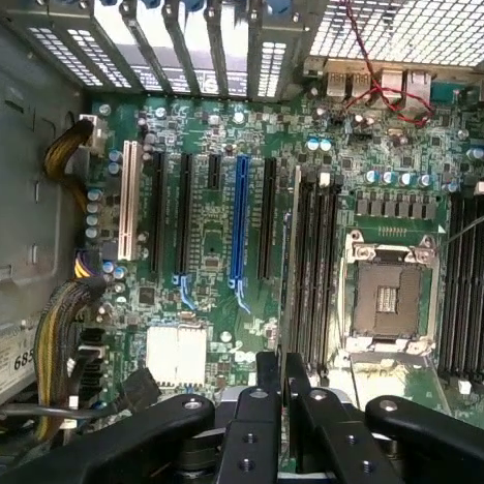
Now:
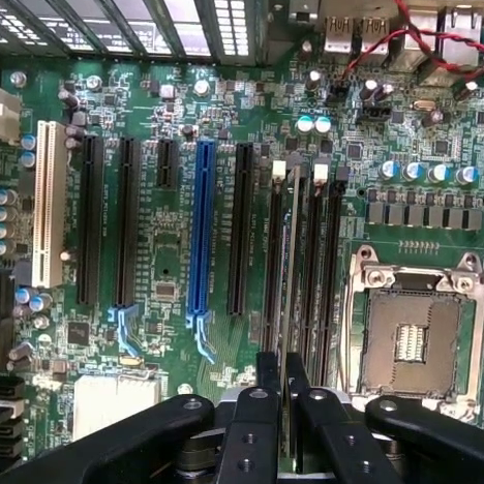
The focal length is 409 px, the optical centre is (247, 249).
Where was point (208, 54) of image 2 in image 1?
[244, 94]
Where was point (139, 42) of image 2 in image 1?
[197, 85]
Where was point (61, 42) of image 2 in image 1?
[140, 84]
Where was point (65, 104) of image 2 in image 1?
[140, 128]
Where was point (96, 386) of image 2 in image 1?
[161, 334]
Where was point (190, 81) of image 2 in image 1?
[230, 112]
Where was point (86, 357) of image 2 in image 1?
[152, 313]
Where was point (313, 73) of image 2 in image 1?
[319, 110]
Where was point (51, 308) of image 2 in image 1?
[126, 277]
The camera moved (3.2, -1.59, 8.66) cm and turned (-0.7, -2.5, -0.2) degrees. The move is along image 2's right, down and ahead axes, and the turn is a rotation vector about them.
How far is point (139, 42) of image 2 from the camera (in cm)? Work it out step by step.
In image 1: (197, 85)
Lens distortion: small
With the camera's turn undone = (197, 85) rotated by (0.7, 2.5, 0.2) degrees = (215, 80)
Parallax in x = 215 - 139 = 76 px
Pixels from centre = 215 - 247 = -32 px
Depth = (focal length * move right - pixels from centre * move ahead) / parallax = (409 * 3.2 - (-32) * 8.66) / 76 = (1308.8 - (-277.12)) / 76 = 1585.92 / 76 = 20.9 cm
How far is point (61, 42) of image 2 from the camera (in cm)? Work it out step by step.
In image 1: (140, 84)
Lens distortion: small
With the camera's turn undone = (140, 84) rotated by (0.7, 2.5, 0.2) degrees = (159, 80)
Parallax in x = 159 - 61 = 98 px
Pixels from centre = 159 - 247 = -88 px
Depth = (focal length * move right - pixels from centre * move ahead) / parallax = (409 * 3.2 - (-88) * 8.66) / 98 = (1308.8 - (-762.08)) / 98 = 2070.88 / 98 = 21.1 cm
